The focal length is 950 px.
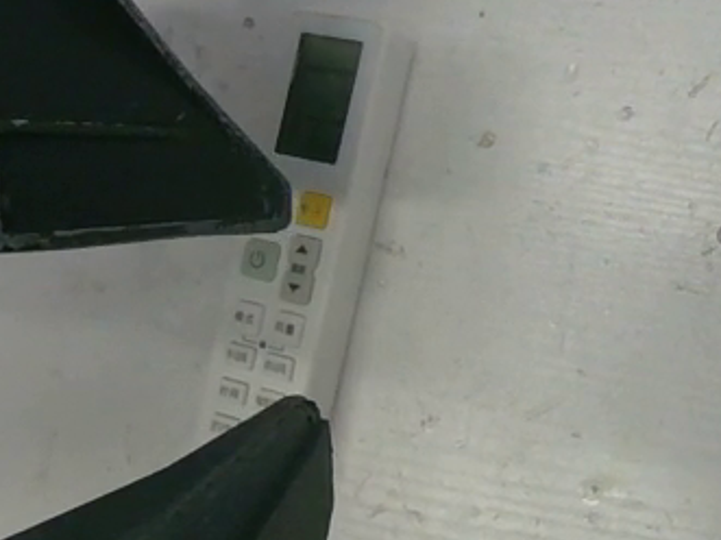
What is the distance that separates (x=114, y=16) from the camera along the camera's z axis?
0.21 metres

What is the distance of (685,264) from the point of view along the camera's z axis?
10.11 inches

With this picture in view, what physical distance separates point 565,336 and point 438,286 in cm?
4.3

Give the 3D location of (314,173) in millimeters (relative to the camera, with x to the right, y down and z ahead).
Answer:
(-12, -29, 291)

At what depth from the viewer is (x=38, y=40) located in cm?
20.6

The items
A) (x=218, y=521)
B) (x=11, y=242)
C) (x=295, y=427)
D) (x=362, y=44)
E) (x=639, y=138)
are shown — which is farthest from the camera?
(x=362, y=44)

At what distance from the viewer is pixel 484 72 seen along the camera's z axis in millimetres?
289

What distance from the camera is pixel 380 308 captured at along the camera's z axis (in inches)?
11.79

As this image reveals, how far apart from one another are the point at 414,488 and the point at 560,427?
0.05 metres

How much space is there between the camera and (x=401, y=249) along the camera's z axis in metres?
0.30

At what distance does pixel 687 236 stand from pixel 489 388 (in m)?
0.07

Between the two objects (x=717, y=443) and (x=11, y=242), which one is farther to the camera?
(x=717, y=443)

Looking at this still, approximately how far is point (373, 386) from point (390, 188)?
62mm

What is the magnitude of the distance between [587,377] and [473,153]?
76 mm

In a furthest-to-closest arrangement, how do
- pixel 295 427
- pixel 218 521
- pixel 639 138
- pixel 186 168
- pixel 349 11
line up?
pixel 349 11, pixel 639 138, pixel 186 168, pixel 295 427, pixel 218 521

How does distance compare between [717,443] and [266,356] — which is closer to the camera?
[717,443]

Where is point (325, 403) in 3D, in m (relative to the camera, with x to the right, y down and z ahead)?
(-0.009, 0.041, 0.296)

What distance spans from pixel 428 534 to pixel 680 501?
0.08 metres

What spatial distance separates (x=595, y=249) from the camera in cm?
26.9

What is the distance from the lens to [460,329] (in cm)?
28.7

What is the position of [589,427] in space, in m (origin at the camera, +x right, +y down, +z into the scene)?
(0.066, 0.046, 0.266)

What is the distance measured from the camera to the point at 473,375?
284 millimetres

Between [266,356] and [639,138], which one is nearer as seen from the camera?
[639,138]
